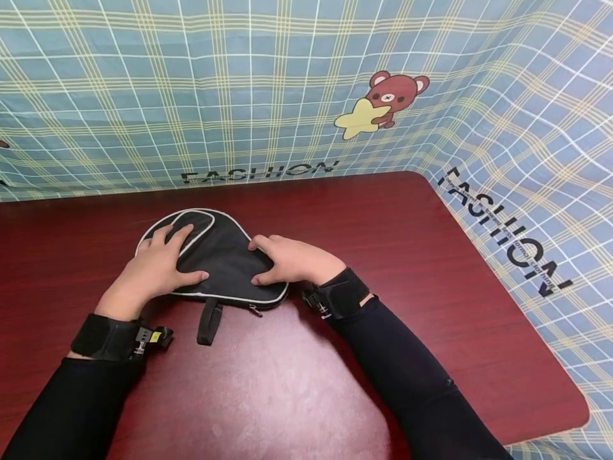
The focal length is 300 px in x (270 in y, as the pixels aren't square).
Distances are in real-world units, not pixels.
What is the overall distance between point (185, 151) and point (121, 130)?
0.102m

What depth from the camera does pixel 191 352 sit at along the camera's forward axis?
442 millimetres

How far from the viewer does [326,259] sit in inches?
17.38

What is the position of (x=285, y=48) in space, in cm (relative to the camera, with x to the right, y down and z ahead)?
(-2.7, -25.8, 38.3)

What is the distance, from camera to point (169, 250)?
445 mm

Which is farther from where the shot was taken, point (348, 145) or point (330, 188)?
point (330, 188)

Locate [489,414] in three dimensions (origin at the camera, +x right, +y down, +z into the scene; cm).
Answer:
(25.6, 28.8, 44.3)

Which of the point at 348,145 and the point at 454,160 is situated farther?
the point at 454,160

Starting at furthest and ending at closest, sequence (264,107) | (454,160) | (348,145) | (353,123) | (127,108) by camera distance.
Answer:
(454,160) → (348,145) → (353,123) → (264,107) → (127,108)

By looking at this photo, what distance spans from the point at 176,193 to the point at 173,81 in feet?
1.218

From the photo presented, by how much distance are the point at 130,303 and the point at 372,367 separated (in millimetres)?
328

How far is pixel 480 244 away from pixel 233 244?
1.714 ft

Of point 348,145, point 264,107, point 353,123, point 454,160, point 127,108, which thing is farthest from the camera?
point 454,160

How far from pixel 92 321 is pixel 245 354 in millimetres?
216

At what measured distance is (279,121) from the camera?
1.593ft

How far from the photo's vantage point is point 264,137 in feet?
1.689

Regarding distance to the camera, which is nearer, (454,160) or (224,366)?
(224,366)

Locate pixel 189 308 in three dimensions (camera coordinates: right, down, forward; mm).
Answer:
(-193, 144, 483)

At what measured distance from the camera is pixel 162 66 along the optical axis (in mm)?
359

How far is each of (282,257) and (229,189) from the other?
0.353 metres

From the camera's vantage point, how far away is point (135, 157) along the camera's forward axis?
1.593 ft

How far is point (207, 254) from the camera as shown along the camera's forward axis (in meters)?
0.512

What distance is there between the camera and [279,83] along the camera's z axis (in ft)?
1.398
